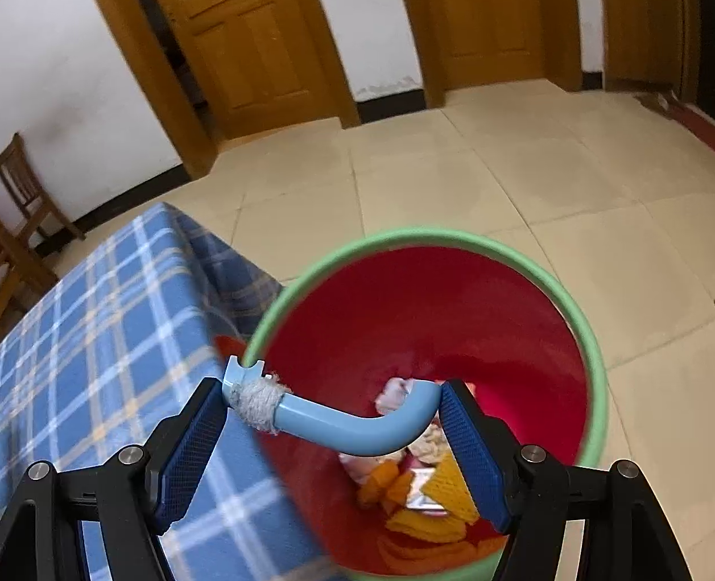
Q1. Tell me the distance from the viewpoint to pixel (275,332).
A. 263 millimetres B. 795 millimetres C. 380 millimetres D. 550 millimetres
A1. A

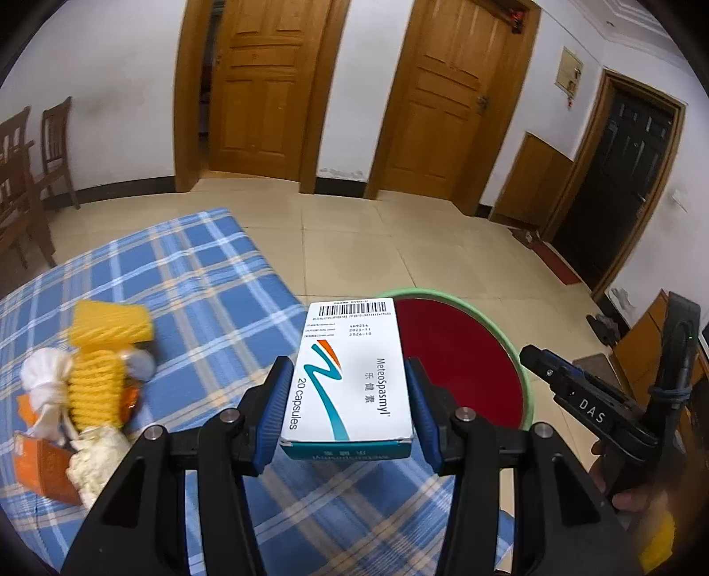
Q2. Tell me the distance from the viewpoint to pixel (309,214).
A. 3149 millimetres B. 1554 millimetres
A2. B

